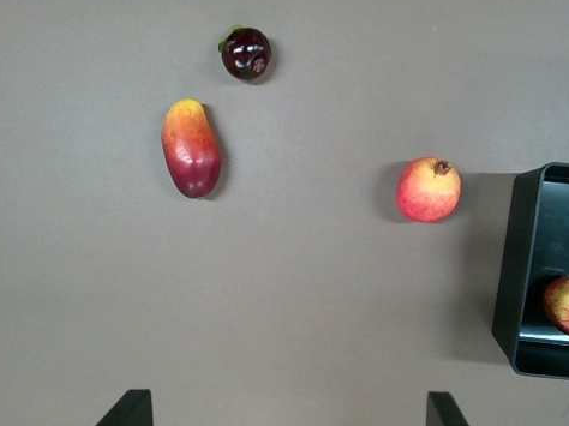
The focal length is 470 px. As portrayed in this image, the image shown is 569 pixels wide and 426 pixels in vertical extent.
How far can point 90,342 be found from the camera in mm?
669

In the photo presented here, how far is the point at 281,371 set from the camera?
640 mm

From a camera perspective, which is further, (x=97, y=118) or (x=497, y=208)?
(x=97, y=118)

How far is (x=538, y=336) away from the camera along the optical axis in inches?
23.48

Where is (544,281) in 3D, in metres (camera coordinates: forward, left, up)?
(0.591, -0.347, -0.091)

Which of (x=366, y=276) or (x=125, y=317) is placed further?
(x=125, y=317)

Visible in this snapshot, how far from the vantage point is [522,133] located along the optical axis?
0.581 metres

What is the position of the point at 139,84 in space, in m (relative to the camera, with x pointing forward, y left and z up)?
(0.634, 0.188, 0.167)

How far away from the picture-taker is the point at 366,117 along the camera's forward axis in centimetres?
60.1

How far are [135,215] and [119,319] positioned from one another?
0.492 feet

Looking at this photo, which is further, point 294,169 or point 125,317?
point 125,317

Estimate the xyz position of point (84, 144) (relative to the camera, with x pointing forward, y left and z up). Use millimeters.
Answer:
(648, 266, 91)

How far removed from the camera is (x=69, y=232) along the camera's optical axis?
0.660m

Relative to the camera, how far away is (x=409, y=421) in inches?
24.57

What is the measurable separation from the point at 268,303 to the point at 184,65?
332 mm

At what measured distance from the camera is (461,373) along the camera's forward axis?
0.611 metres

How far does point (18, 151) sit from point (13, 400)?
1.178 feet

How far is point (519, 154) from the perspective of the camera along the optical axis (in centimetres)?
58.3

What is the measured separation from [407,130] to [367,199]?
0.336 ft

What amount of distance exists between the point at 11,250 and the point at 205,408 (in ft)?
1.152

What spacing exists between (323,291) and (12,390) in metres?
0.478
